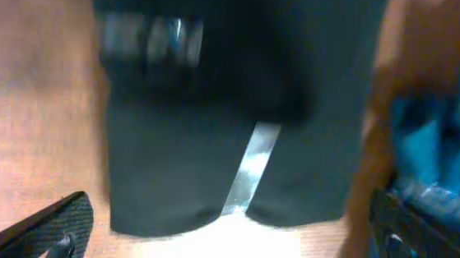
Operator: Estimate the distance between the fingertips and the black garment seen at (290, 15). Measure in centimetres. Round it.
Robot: 11
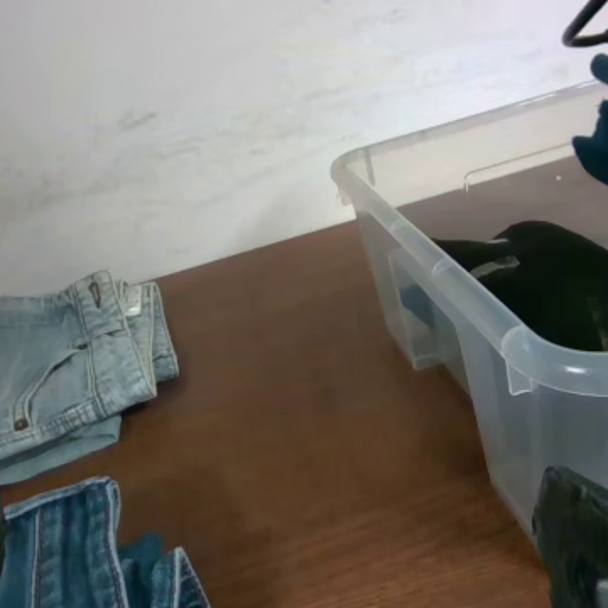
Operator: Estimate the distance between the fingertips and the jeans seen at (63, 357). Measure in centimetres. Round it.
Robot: 42
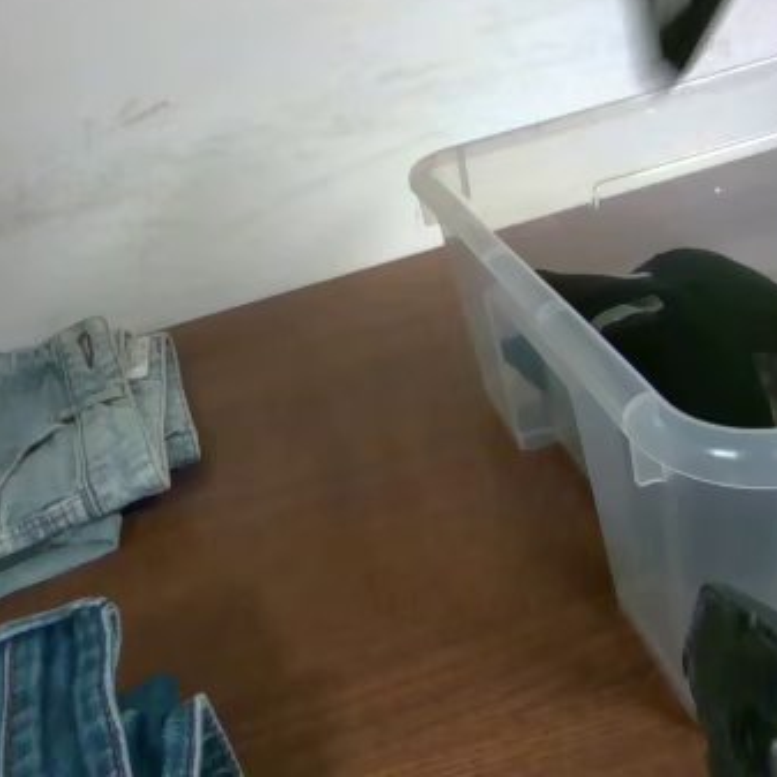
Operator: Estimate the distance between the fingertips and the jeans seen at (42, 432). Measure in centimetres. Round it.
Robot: 42
